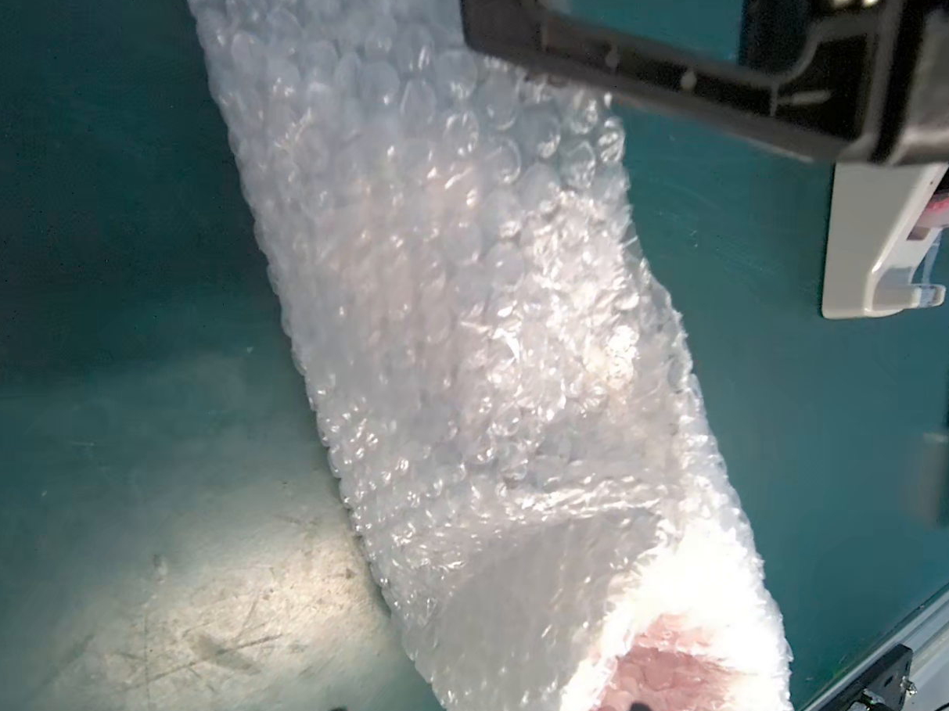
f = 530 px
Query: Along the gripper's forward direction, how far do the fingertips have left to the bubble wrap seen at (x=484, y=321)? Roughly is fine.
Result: 56 mm along the approach axis.
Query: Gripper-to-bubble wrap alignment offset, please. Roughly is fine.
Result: Roughly 2 mm left and 45 mm up.
